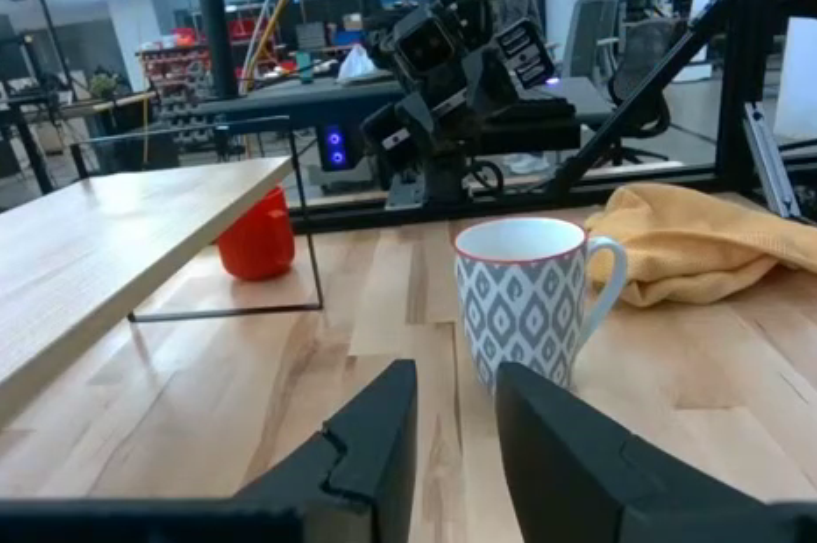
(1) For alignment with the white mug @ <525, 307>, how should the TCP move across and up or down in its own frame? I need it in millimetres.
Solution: 56mm to the right and 64mm down
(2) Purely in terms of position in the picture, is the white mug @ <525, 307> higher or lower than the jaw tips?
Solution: higher
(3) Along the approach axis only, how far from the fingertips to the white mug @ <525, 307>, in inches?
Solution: around 7.9in
